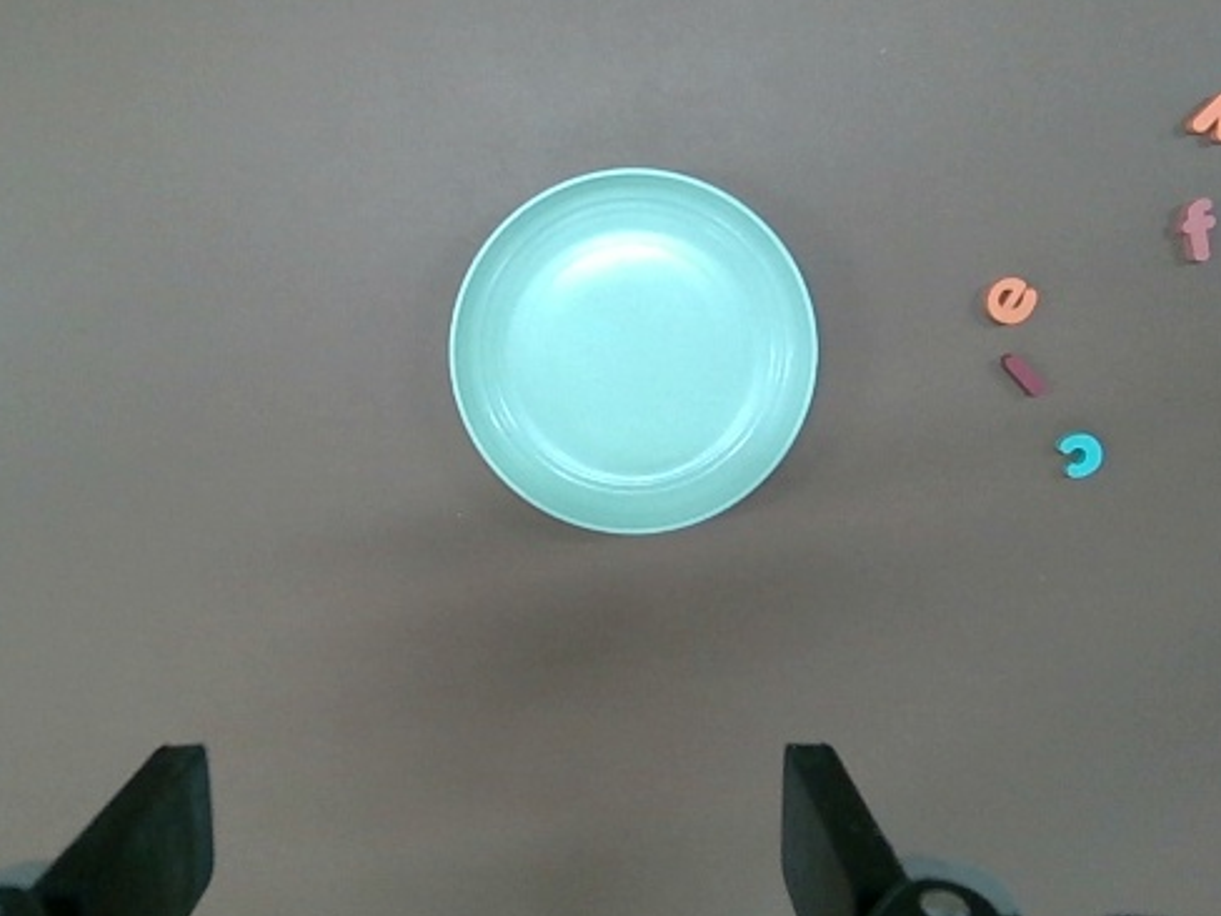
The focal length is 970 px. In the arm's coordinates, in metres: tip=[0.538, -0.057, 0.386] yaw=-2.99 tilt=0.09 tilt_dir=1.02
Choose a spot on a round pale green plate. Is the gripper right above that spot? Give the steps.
Round pale green plate: pixel (634, 351)
Going straight down, the gripper lands at: (584, 400)
Error right in the picture ≈ 0.028 m
Error up in the picture ≈ 0.026 m
Picture right, in the arm's axes = (cos(yaw), sin(yaw)) = (cos(-2.99), sin(-2.99)) = (-0.989, -0.151)
Picture up, in the arm's axes = (-sin(yaw), cos(yaw)) = (0.151, -0.989)
Move = error right * picture right + error up * picture up = 0.028 * (-0.989, -0.151) + 0.026 * (0.151, -0.989) = (-0.024, -0.030) m
Target = tip + move = (0.538, -0.057) + (-0.024, -0.030) = (0.514, -0.087) m
Length of the move = sqrt((-0.024)^2 + (-0.030)^2) = 0.038 m
Lined up (within 0.02 m)? 0.038 >= 0.02, so no
